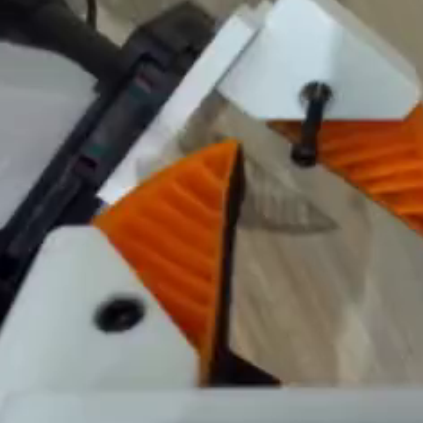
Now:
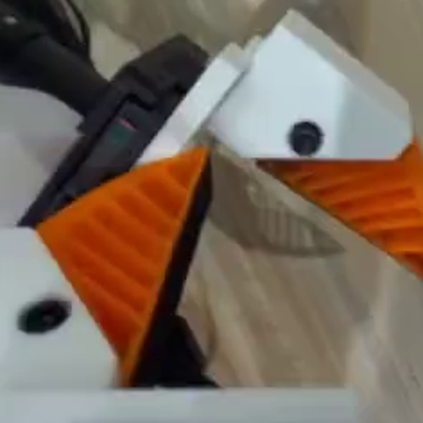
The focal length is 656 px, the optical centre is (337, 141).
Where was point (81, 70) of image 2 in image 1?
[92, 34]
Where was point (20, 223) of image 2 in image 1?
[36, 174]
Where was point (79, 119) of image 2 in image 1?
[94, 80]
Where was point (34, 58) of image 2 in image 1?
[46, 13]
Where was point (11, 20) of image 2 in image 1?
out of view
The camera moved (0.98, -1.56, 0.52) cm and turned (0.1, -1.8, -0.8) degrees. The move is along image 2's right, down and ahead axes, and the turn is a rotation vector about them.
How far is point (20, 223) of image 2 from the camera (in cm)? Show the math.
Match in image 1: (36, 174)
Lens distortion: small
Without the rotation = (36, 174) rotated by (-0.1, 1.8, 0.8) degrees = (60, 171)
Disparity in y = 171 − 223 = -52 px
Pixels from centre = 171 − 141 = 30 px
Depth = (focal length × move down − pixels from centre × move ahead) / disparity = (656 × (-1.56) − 30 × 0.52) / (-52) = (-1023.36 − 15.6) / (-52) = -1038.96 / (-52) = 20.0 cm
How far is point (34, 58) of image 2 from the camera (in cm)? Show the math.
Match in image 1: (46, 13)
Lens distortion: small
Without the rotation = (46, 13) rotated by (-0.1, 1.8, 0.8) degrees = (72, 12)
Disparity in y = 12 − 58 = -46 px
Pixels from centre = 12 − 141 = -129 px
Depth = (focal length × move down − pixels from centre × move ahead) / disparity = (656 × (-1.56) − (-129) × 0.52) / (-46) = (-1023.36 − (-67.08)) / (-46) = -956.28 / (-46) = 20.8 cm
